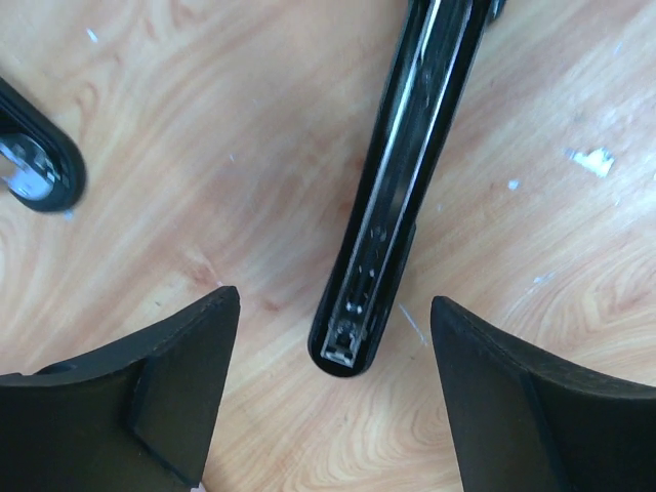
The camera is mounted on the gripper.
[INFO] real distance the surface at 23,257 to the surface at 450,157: 22.3 centimeters.
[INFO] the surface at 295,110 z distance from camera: 16.0 centimeters.
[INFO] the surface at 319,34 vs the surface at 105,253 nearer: The surface at 319,34.
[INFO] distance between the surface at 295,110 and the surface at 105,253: 12.2 centimeters.
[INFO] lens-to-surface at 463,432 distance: 10.9 centimeters.
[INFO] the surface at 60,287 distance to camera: 21.3 centimeters.
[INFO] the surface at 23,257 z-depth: 21.2 centimeters.
